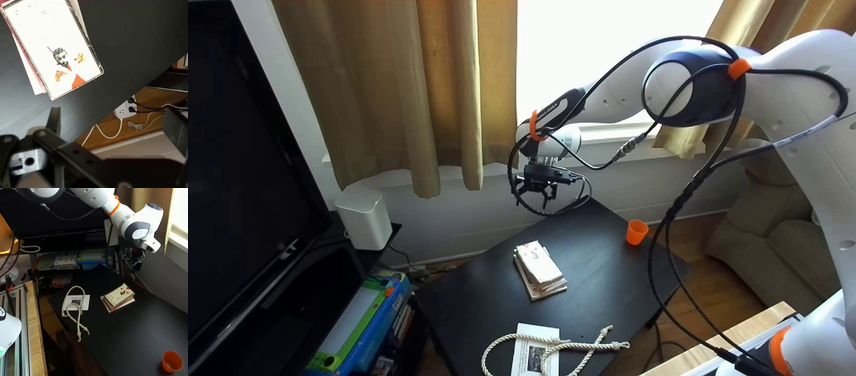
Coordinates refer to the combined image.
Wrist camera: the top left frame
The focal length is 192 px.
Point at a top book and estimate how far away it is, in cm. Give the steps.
Pixel: (43, 49)
Endpoints: (21, 51), (80, 23)
Apparent span = sqrt((80 - 21)^2 + (51 - 23)^2) = 65 px
Actual span: about 12.4 cm
Depth = focal length * actual span / apparent span = 192 * 12.4 / 65 = 36.6 cm
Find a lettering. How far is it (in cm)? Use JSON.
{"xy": [51, 9], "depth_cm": 35.5}
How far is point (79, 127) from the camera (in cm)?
40.8
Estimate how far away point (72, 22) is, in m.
0.365
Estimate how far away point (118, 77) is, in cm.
40.2
